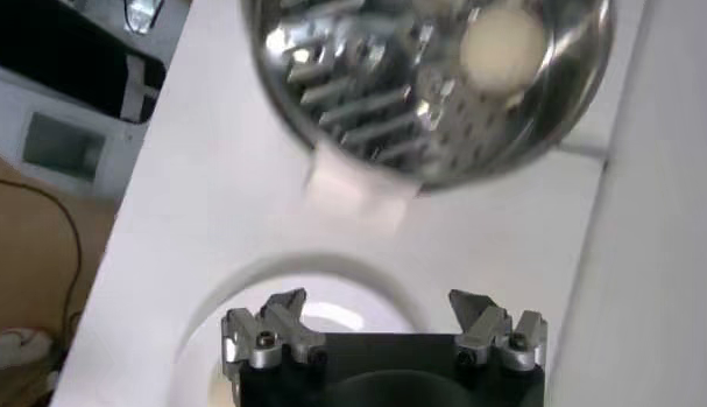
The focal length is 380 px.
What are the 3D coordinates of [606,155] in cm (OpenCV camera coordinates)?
(36.1, -6.8, 53.4)

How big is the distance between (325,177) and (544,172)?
1.220 feet

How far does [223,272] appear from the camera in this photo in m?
0.463

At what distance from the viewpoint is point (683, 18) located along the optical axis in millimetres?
534

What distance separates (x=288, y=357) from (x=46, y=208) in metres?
1.263

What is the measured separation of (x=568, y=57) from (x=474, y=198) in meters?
0.225

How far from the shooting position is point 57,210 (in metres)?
1.089

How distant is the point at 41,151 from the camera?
0.917m

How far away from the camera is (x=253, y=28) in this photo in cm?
26.6

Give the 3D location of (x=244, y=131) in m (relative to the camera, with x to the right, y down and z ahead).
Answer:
(-0.135, -0.089, 0.473)

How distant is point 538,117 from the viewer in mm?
332

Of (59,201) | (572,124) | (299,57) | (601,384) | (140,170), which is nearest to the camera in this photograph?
(572,124)

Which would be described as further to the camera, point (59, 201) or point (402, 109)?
point (59, 201)

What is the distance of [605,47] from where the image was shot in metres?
0.295

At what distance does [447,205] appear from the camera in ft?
1.648

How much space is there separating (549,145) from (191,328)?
42.9cm

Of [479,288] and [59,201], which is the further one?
[59,201]

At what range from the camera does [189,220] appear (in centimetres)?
46.0

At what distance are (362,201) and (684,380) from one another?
579mm

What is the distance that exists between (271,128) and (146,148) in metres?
0.150

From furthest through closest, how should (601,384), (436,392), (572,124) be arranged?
(601,384) → (572,124) → (436,392)

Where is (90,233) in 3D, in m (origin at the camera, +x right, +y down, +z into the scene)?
(-0.747, 0.086, 1.087)

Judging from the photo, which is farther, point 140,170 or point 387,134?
point 140,170
